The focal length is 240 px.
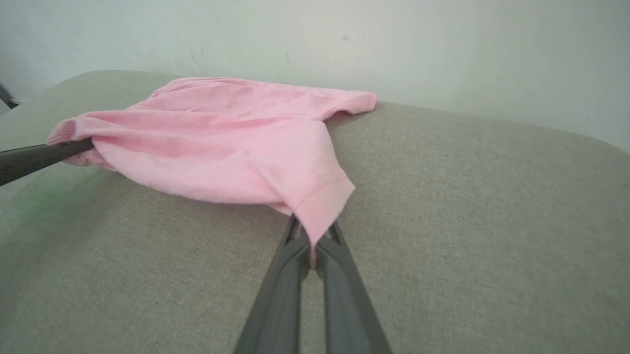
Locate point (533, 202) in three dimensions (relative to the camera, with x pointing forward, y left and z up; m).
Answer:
(0.225, -0.209, -0.024)

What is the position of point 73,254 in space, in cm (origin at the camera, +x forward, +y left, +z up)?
(20.6, 21.3, -6.9)

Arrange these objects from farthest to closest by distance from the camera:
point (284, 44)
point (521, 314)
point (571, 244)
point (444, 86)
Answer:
point (284, 44), point (444, 86), point (571, 244), point (521, 314)

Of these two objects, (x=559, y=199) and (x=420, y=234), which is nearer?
(x=420, y=234)

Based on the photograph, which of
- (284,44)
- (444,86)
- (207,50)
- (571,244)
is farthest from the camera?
(207,50)

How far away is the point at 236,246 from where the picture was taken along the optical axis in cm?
20.0

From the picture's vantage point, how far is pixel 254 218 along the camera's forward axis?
0.707 ft

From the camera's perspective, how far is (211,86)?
326 millimetres

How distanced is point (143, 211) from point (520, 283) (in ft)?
1.057

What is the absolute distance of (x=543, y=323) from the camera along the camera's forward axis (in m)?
0.156

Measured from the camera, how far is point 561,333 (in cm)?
15.1

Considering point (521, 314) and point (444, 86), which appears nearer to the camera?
point (521, 314)

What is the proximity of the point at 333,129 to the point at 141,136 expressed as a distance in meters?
0.210

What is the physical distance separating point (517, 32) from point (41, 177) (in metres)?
0.661

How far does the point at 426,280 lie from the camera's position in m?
0.177

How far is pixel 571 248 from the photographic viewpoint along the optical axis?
0.192m

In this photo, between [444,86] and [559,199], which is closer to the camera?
[559,199]

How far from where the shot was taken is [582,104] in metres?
0.375

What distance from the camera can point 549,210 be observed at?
0.219m

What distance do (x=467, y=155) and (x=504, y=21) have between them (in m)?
0.240

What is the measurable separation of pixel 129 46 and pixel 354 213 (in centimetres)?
80.8

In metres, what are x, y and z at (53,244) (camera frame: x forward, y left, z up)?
(0.215, 0.242, -0.063)

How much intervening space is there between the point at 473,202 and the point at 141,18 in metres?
0.781
